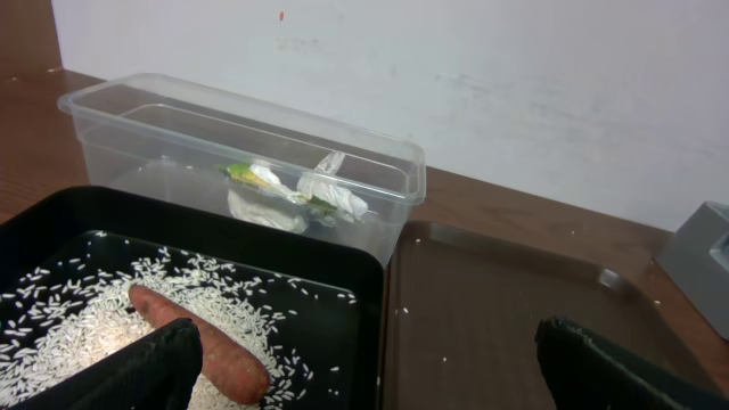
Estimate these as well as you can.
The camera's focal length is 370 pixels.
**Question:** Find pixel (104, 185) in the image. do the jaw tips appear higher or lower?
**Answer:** Lower.

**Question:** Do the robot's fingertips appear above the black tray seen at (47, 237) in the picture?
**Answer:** No.

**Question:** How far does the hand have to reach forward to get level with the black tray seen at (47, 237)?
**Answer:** 0.172 m.

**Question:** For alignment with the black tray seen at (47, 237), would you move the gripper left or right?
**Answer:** Left.

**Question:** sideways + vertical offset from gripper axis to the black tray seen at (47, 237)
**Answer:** 0.248 m left, then 0.075 m down.

